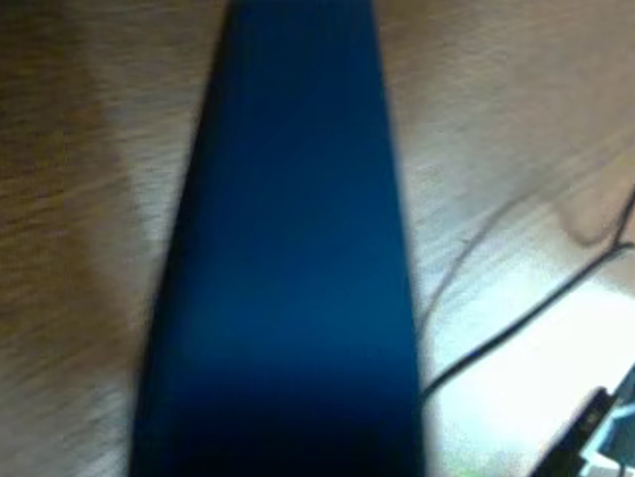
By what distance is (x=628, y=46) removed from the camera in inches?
11.96

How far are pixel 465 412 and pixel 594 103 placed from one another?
0.167 metres

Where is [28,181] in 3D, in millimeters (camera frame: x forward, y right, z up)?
(108, -49, 10)

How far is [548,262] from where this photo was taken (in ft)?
1.127

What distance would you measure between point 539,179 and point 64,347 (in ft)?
0.719

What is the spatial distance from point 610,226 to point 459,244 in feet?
0.692

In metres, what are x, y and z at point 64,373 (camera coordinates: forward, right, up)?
(0.131, -0.051, -0.027)

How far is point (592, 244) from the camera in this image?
1.296ft

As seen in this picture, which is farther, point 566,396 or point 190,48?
point 566,396

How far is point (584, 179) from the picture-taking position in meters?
0.331

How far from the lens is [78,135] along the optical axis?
0.112 meters

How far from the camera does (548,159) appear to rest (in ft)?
0.932

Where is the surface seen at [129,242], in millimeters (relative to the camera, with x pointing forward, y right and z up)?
(130, -38, -1)

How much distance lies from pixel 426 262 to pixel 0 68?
6.51 inches

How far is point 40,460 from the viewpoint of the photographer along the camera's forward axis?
136 mm

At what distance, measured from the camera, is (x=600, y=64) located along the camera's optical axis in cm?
28.4

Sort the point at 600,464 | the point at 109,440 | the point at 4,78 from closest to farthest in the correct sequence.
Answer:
the point at 4,78, the point at 109,440, the point at 600,464

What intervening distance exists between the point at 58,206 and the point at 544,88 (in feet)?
0.656

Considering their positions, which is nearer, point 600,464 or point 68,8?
point 68,8

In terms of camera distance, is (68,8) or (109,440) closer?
(68,8)

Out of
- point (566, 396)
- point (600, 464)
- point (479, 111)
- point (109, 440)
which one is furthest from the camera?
point (600, 464)

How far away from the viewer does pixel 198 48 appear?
4.85 inches

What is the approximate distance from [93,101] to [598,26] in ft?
0.758
